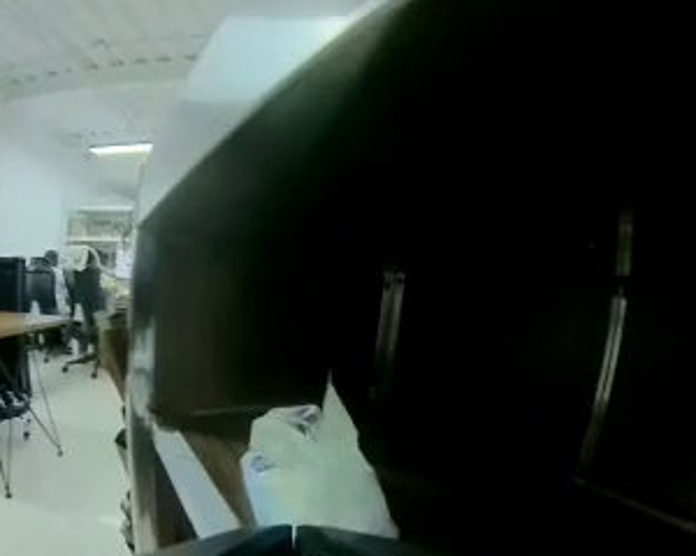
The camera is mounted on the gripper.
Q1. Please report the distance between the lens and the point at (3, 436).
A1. About 1218 millimeters.

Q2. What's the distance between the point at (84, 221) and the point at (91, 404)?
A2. About 2373 millimeters.

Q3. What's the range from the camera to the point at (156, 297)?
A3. About 372 millimeters.

